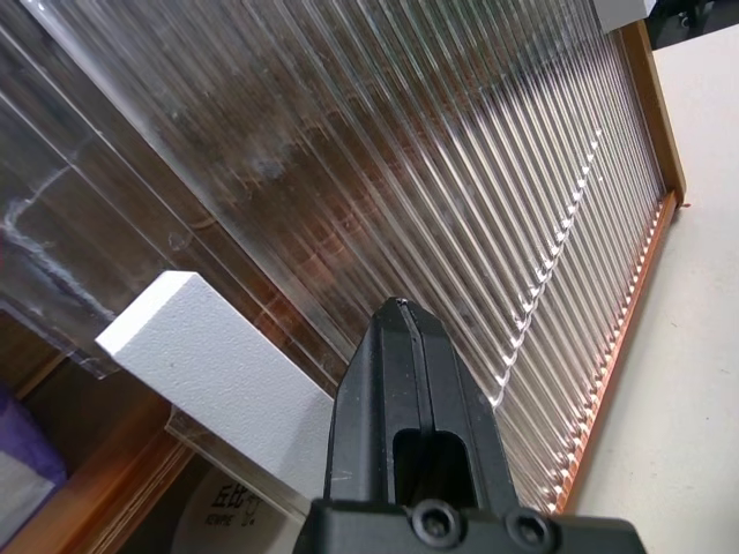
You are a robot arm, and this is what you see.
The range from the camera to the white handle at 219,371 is 0.076 m.
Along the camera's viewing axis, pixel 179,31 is 0.088 m out.
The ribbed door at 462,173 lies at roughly 0.142 m from the camera.
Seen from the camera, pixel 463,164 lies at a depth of 0.141 m.
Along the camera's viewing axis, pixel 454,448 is 0.069 m out.
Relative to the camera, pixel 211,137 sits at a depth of 0.092 m.
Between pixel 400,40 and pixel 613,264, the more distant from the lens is pixel 613,264.
